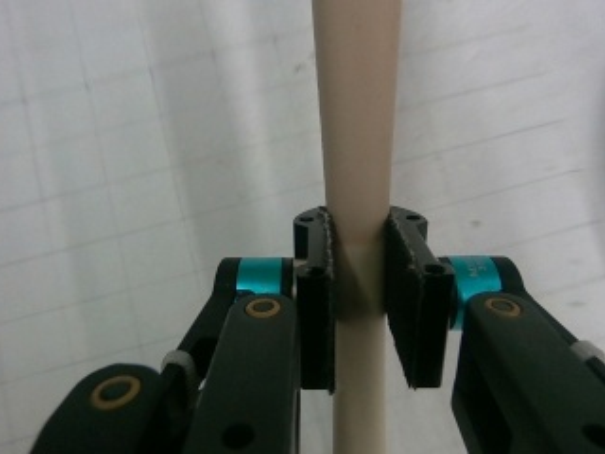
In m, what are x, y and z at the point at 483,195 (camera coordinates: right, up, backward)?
(0.065, 0.011, -0.146)

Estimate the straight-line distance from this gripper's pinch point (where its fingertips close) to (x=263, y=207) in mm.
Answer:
46

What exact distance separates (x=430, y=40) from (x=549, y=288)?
101 mm

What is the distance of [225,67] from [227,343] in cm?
12.1

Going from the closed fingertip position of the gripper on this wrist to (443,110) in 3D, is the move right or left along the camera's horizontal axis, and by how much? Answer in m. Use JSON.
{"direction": "right", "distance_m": 0.040}

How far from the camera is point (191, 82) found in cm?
15.3

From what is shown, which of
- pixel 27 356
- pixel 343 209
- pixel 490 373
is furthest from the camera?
pixel 27 356

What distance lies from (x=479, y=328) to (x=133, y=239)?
0.121m

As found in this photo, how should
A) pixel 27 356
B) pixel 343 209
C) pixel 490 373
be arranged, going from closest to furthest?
pixel 490 373, pixel 343 209, pixel 27 356

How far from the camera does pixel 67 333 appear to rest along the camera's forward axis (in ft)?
0.466

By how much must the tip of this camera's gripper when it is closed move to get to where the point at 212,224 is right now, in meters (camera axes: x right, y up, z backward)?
(-0.043, 0.009, -0.034)

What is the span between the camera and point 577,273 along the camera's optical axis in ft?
0.466

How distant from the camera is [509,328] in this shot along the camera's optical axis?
63 millimetres

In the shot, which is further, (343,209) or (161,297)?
(161,297)

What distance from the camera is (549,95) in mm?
150

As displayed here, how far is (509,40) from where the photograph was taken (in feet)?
0.503

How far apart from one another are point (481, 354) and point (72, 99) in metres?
0.160

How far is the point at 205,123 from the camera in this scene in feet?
0.496

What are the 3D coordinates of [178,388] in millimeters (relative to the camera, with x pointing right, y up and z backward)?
(-18, -24, -61)

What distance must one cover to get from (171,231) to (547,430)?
127 mm

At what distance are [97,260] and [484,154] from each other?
0.472ft

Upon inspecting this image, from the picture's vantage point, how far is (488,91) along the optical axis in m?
0.151

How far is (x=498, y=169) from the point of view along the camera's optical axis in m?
0.147

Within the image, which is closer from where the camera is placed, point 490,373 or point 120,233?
point 490,373

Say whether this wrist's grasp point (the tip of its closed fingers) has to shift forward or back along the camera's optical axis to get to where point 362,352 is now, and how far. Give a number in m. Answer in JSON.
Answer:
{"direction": "back", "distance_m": 0.021}

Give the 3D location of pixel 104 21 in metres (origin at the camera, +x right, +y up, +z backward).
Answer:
(-0.075, 0.078, -0.157)
